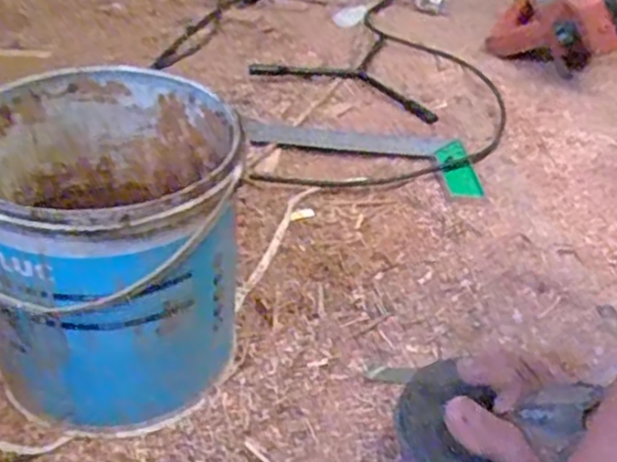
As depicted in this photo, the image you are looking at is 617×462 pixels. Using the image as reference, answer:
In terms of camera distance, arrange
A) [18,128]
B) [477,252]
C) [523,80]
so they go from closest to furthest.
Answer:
[18,128]
[477,252]
[523,80]

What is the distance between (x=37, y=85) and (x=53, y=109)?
20mm

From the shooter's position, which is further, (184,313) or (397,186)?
(397,186)

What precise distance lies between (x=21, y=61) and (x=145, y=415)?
0.588 meters

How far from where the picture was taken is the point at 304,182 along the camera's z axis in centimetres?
78.3

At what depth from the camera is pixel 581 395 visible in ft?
1.486

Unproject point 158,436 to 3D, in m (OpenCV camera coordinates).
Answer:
(-0.101, 0.139, 0.490)

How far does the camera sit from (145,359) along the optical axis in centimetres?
45.7

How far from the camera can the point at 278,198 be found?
2.444ft

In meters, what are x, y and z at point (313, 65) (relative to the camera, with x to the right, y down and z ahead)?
(0.008, -0.239, 1.061)

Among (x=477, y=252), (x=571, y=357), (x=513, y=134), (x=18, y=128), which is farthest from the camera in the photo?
(x=513, y=134)

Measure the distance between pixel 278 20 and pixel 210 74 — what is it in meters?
0.242

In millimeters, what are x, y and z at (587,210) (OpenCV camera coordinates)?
(306, -23, 825)

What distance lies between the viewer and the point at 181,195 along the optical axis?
397 mm

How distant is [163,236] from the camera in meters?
0.401

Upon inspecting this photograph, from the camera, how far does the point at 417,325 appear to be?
2.054ft

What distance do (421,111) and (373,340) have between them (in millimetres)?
440

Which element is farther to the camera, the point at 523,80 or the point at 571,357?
the point at 523,80

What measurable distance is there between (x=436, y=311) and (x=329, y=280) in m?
0.097

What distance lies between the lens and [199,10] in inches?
45.70

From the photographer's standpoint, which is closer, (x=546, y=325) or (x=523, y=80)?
(x=546, y=325)

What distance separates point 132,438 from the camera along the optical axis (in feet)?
1.605

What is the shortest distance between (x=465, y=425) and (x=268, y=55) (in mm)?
758
